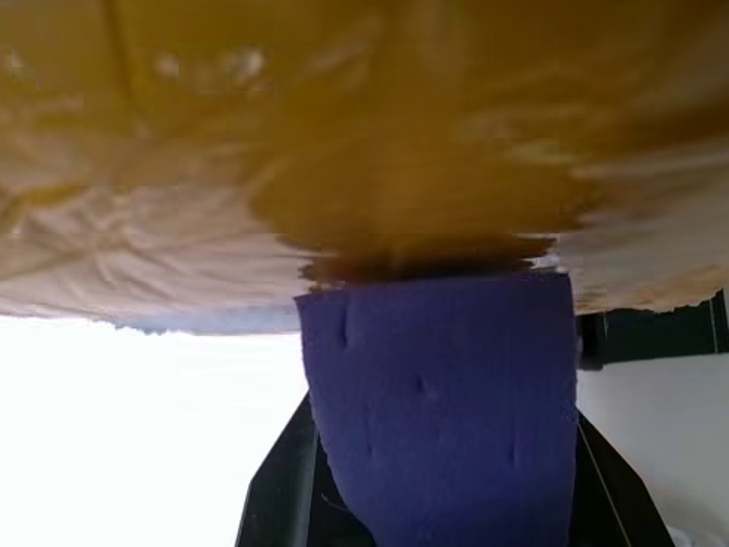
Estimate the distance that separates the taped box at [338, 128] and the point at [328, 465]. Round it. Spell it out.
four centimetres

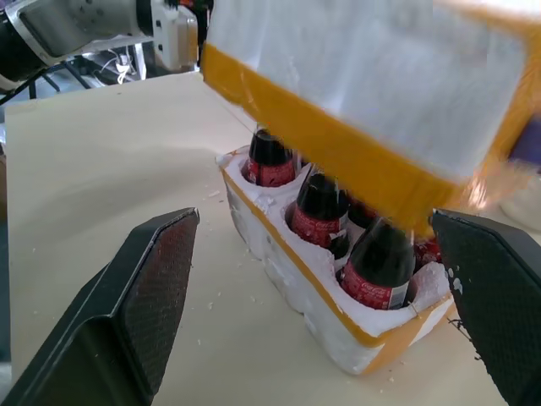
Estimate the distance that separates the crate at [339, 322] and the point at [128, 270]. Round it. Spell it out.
twenty-one centimetres

